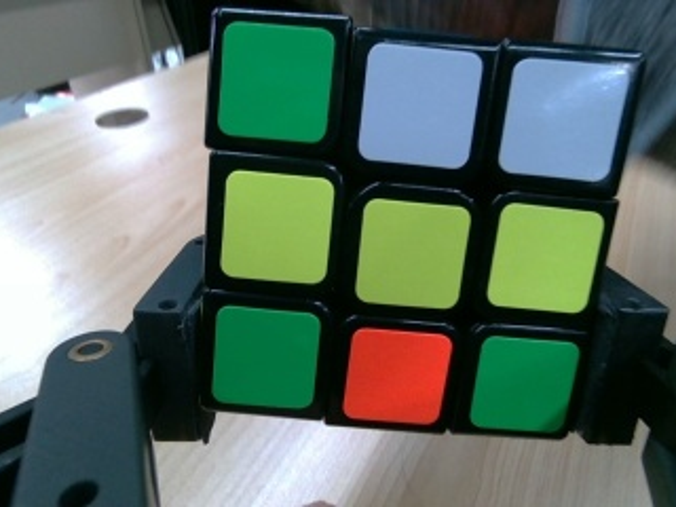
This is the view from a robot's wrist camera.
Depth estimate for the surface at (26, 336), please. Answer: Somewhere near 21.7 cm.
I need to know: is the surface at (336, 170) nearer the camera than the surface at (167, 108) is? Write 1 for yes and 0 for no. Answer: 1
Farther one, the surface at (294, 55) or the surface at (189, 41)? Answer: The surface at (189, 41), by depth.
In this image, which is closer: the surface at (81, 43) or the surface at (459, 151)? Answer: The closer one is the surface at (459, 151).
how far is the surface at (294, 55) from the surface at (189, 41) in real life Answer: Estimated: 159.5 cm.
